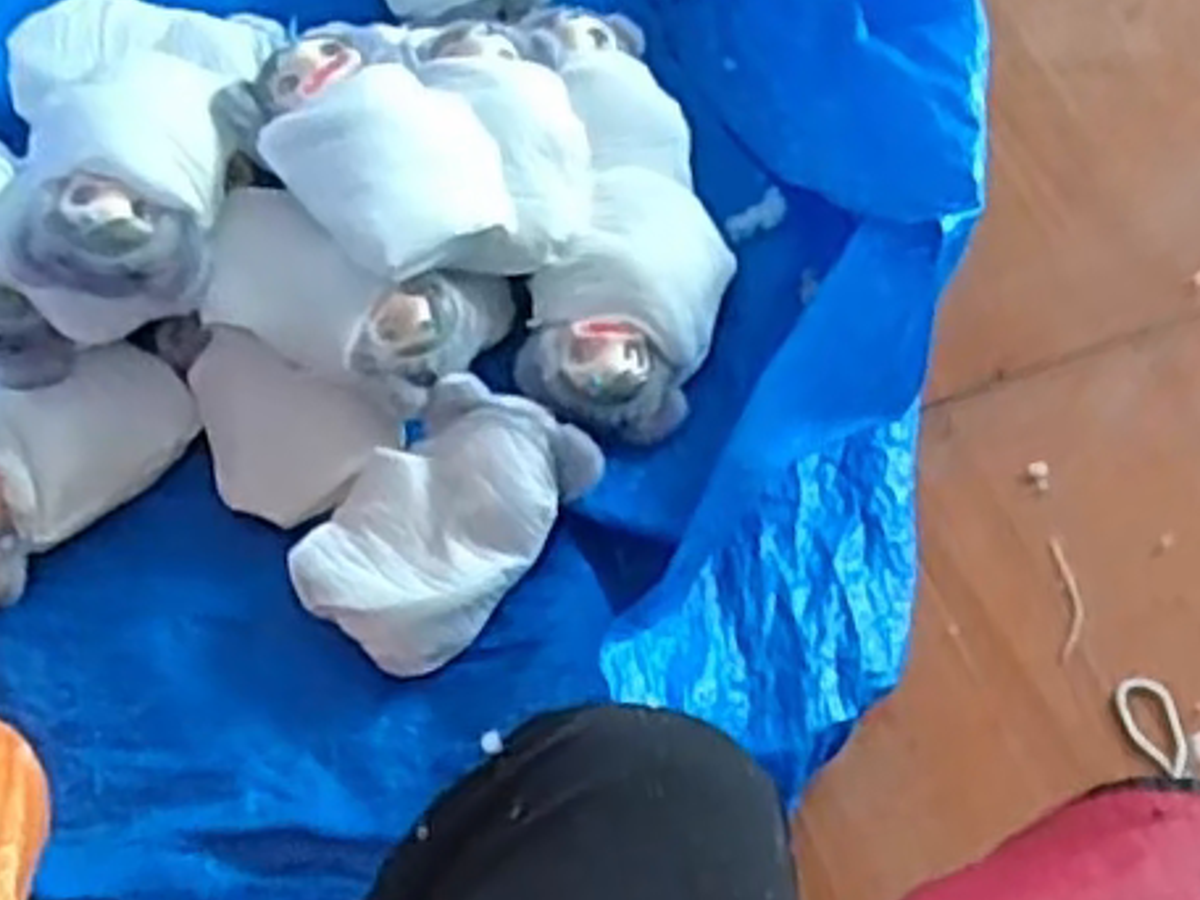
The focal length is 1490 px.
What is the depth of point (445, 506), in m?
0.872
